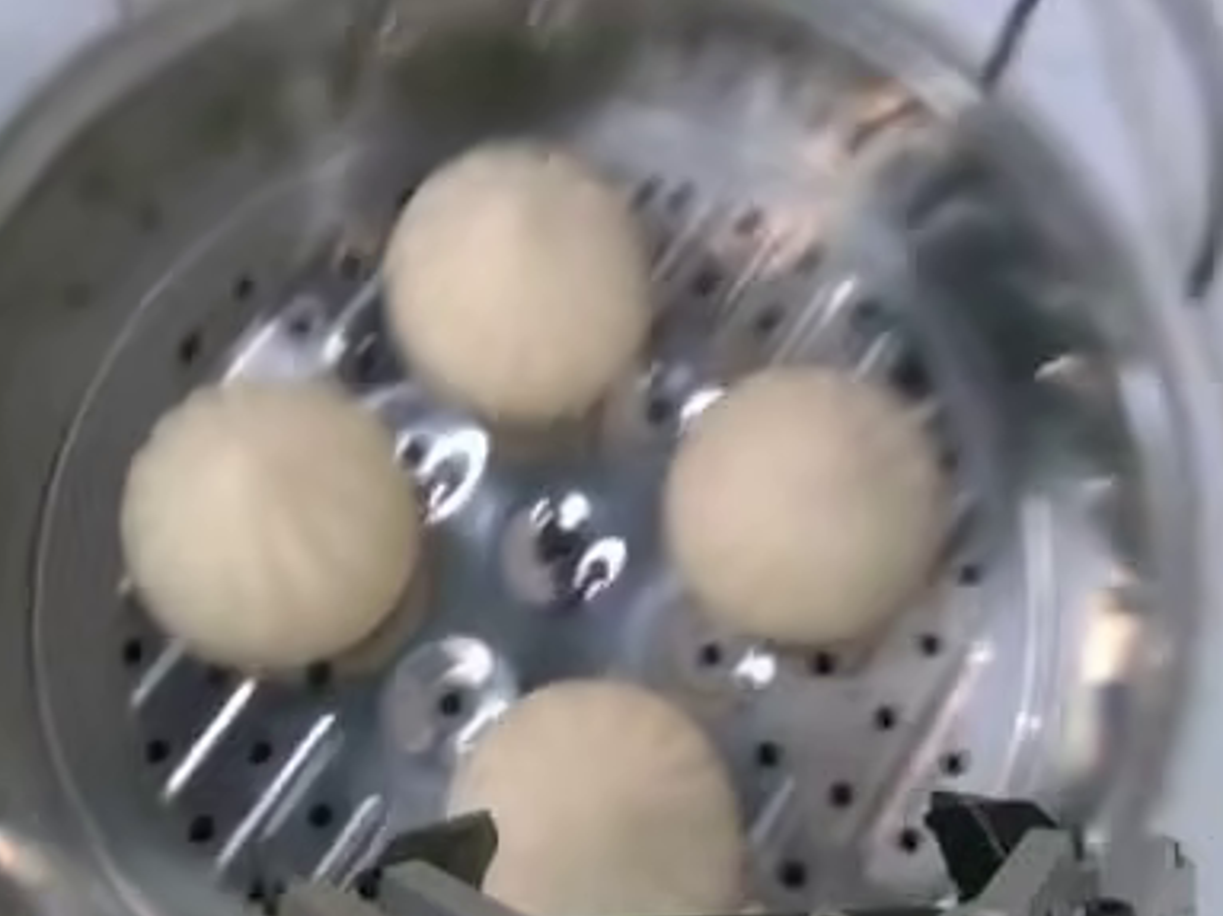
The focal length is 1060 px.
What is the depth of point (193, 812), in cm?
27.7
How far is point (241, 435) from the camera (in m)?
0.256
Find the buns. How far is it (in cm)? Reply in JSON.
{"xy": [518, 276], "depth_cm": 26.7}
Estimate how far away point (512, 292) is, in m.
0.267
